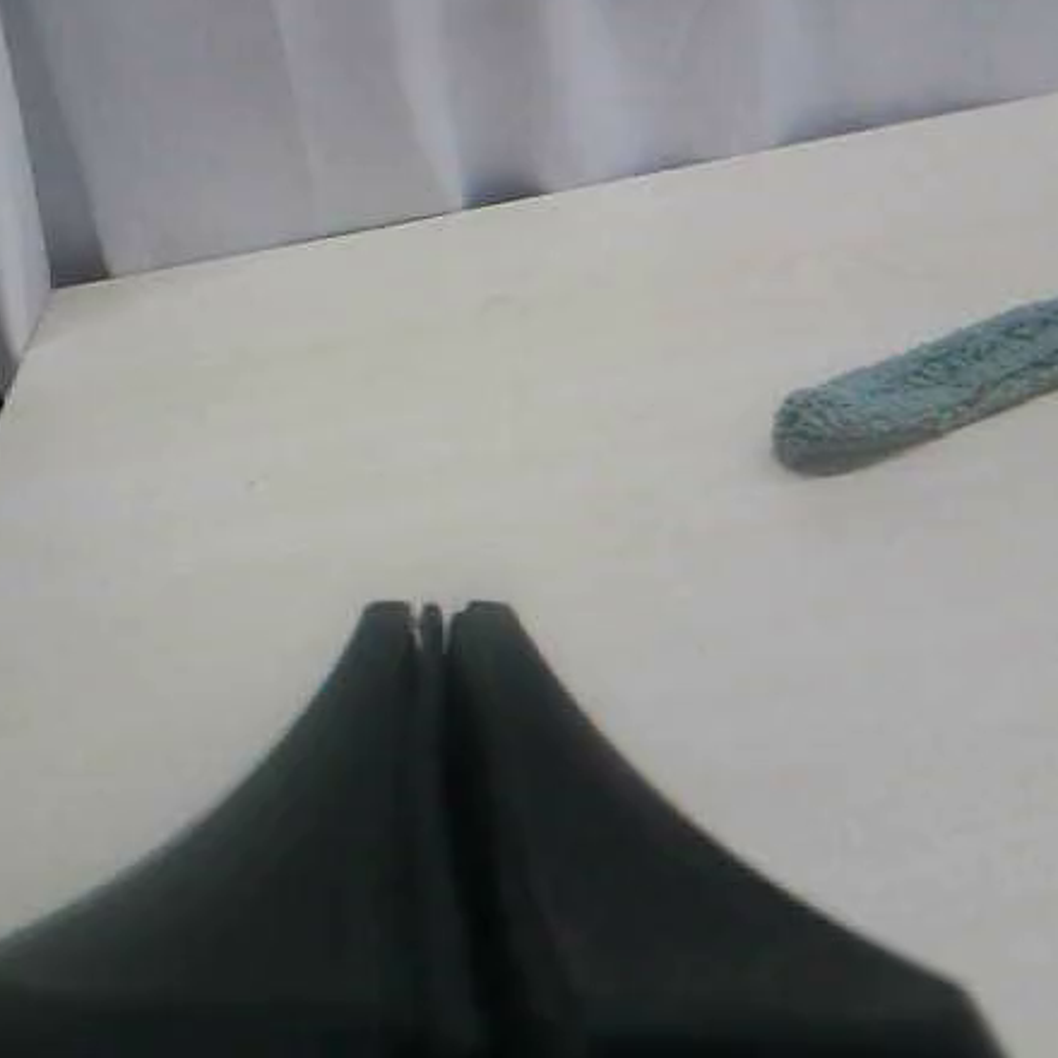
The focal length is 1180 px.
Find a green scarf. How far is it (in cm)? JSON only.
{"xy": [989, 373], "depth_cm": 44.3}
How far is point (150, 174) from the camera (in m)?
0.659
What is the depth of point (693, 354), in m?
0.513
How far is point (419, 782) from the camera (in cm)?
8.3
